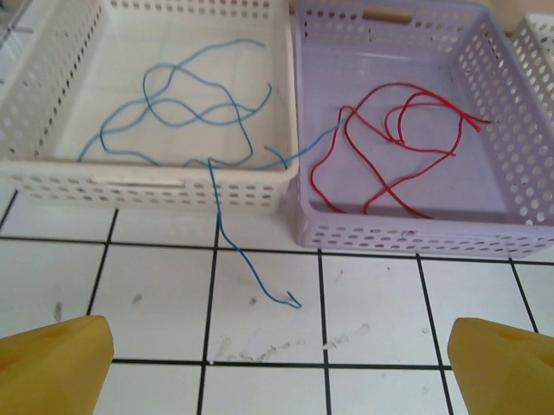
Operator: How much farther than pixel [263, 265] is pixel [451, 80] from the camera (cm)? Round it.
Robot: 16 cm
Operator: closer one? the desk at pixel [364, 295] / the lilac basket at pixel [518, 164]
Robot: the desk
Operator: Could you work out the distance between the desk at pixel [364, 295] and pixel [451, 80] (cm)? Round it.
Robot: 35 cm
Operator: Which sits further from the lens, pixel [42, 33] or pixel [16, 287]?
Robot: pixel [42, 33]
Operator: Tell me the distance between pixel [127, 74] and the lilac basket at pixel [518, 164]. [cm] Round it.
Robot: 47 cm
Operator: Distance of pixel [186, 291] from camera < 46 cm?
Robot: yes
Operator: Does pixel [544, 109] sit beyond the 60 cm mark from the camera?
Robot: no
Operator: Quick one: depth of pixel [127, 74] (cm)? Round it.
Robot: 43 cm
